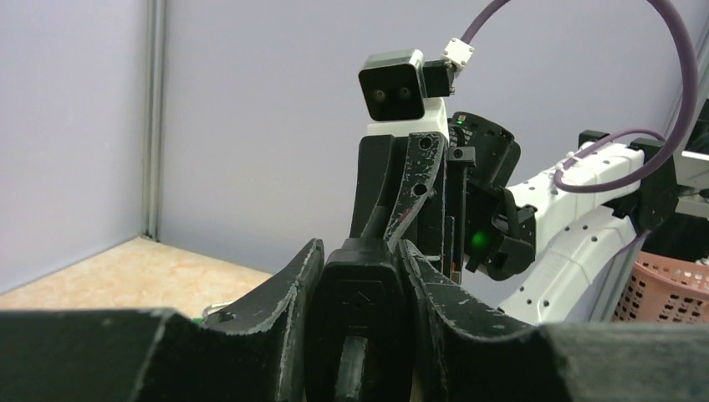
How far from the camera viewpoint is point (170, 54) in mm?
769

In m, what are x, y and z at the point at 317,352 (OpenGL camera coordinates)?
(-0.011, -0.040, -0.095)

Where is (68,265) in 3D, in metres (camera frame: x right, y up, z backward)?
(-0.538, -0.120, -0.659)

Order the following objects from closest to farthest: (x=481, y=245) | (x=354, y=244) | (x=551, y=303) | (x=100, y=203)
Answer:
(x=354, y=244), (x=481, y=245), (x=551, y=303), (x=100, y=203)

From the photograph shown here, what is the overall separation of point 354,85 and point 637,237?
51.7 cm

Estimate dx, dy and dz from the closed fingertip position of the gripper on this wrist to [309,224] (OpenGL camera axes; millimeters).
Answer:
(-111, -33, -649)

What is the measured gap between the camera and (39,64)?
21.66 inches

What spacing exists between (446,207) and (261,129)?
621 mm

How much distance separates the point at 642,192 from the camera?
41.1 cm

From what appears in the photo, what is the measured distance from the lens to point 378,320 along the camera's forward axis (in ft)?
0.308

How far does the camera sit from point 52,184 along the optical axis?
0.623 metres

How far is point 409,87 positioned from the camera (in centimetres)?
23.2

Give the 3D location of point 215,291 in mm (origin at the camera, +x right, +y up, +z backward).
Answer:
(-262, -162, -649)

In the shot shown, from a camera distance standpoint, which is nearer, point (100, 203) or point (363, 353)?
point (363, 353)

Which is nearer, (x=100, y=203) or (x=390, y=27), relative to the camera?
(x=390, y=27)

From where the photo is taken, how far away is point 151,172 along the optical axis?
838mm

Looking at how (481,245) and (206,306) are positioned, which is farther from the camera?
(206,306)

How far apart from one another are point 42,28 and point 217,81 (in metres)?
0.284

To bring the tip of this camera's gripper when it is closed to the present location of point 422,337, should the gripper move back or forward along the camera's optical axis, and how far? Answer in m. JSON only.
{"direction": "back", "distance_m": 0.059}

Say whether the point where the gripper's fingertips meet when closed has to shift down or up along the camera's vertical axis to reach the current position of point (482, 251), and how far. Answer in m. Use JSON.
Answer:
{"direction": "down", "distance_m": 0.026}

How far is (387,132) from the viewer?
0.811ft

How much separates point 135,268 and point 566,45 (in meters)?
0.865

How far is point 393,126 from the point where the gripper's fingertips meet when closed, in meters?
0.122

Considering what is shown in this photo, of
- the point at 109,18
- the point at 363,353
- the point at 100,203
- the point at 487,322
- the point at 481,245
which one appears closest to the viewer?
the point at 487,322

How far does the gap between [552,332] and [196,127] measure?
873mm

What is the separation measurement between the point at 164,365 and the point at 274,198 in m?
0.783

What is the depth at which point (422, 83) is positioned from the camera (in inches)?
9.13
